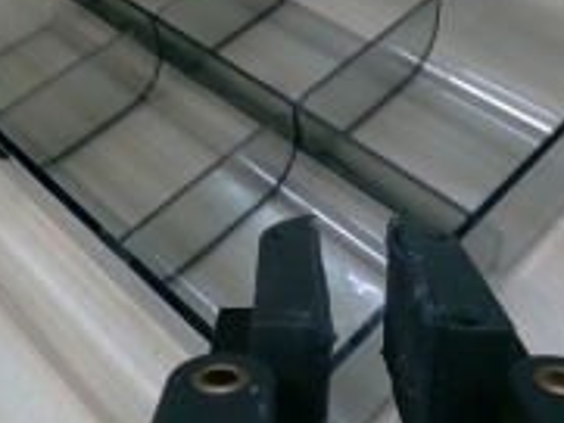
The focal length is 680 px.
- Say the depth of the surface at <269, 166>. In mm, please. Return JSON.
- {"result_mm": 191}
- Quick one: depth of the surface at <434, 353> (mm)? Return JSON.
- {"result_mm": 73}
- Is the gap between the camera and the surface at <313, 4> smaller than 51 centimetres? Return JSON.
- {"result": true}
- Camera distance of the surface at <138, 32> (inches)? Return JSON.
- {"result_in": 8.4}
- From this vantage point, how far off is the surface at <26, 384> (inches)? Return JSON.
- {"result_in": 6.4}
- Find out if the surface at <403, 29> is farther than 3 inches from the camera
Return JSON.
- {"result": true}
